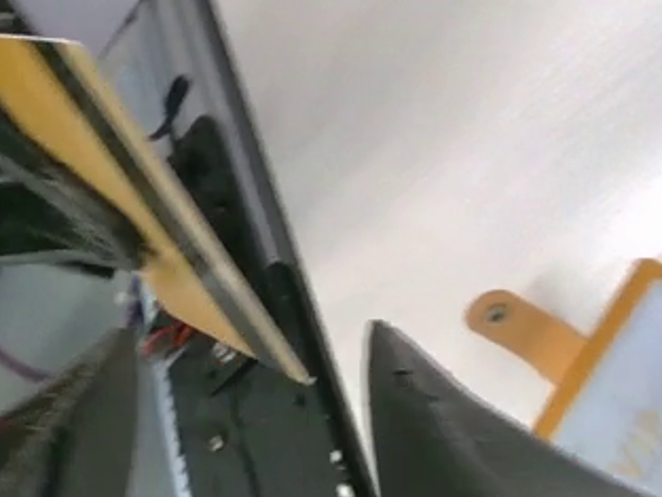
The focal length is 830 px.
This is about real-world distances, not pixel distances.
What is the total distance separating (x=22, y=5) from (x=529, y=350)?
1.881 ft

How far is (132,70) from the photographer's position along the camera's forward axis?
2.307ft

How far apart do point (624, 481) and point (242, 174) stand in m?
0.308

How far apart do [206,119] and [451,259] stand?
0.248 meters

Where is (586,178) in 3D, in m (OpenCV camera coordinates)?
(0.104, -0.029, 0.347)

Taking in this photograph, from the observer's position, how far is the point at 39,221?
0.655 feet

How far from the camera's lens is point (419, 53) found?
444 millimetres

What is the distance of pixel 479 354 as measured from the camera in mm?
365

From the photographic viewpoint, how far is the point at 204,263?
0.171 metres

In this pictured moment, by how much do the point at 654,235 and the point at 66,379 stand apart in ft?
0.856

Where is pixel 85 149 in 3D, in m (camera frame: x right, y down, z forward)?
(-0.049, -0.020, 0.163)

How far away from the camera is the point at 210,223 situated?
1.743 ft

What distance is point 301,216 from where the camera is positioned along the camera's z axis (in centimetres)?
48.5

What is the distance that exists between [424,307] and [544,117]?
102mm

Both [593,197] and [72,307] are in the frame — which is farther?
[72,307]

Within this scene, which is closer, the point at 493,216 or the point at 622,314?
the point at 622,314

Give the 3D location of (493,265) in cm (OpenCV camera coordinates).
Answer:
(7.1, 0.7, 37.1)

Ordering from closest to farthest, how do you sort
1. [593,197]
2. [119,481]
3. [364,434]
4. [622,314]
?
[119,481], [622,314], [593,197], [364,434]

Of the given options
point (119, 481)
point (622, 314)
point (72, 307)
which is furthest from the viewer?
point (72, 307)

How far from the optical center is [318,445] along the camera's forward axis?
42.1 cm

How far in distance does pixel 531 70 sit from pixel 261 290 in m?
0.195

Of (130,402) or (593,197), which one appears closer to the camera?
(130,402)

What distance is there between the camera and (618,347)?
311mm
